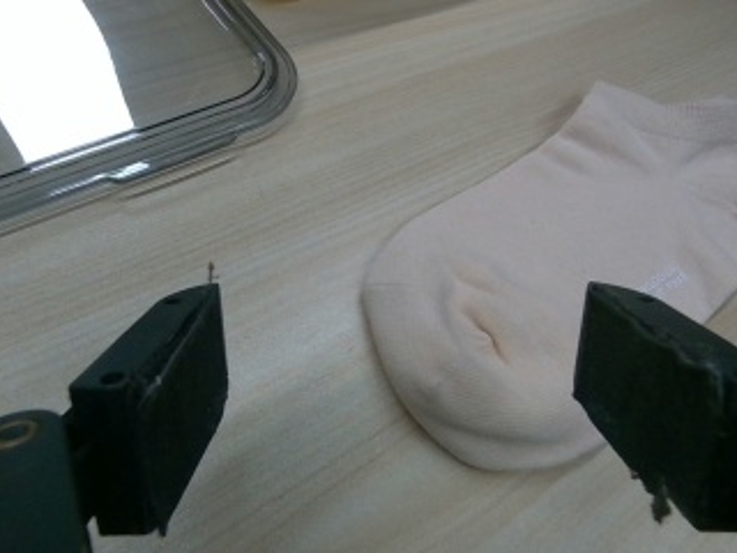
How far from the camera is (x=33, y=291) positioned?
166 millimetres

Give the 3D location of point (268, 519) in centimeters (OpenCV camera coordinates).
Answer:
(-3.0, 7.3, 15.0)

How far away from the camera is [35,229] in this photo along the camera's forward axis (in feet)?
0.575

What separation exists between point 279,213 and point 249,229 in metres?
0.013

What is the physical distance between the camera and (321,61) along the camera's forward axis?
0.234m

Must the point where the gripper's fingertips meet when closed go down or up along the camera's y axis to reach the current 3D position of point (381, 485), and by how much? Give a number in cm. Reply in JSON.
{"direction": "down", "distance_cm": 5.9}

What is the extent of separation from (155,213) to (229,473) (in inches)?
3.84

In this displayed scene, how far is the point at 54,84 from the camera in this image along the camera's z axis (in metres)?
0.201

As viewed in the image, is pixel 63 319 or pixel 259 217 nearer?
pixel 63 319

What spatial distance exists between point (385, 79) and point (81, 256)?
0.496ft

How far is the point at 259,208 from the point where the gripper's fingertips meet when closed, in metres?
0.101

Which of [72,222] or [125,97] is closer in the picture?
[72,222]

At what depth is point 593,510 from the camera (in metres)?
0.167

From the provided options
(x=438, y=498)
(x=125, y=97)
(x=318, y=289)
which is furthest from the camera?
(x=125, y=97)

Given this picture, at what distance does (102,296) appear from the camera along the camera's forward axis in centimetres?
16.9

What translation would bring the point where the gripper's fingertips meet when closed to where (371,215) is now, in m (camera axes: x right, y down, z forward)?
(-0.007, -0.032, 0.086)

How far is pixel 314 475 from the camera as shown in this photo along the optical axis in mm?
158

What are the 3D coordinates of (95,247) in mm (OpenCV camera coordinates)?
(-97, -10, 176)

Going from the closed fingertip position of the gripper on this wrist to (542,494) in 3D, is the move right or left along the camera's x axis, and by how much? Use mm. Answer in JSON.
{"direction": "right", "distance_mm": 50}

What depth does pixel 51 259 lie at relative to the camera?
0.172m

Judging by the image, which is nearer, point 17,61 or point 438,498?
point 438,498

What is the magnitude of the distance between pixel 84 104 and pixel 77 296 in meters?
0.083

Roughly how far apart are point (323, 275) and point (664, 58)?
0.237 metres

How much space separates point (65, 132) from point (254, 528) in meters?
0.162

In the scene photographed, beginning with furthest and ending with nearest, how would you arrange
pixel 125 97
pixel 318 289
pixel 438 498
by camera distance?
pixel 125 97
pixel 318 289
pixel 438 498

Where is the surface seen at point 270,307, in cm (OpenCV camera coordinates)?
(-3.5, 1.1, 17.8)

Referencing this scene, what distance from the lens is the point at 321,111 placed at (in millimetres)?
220
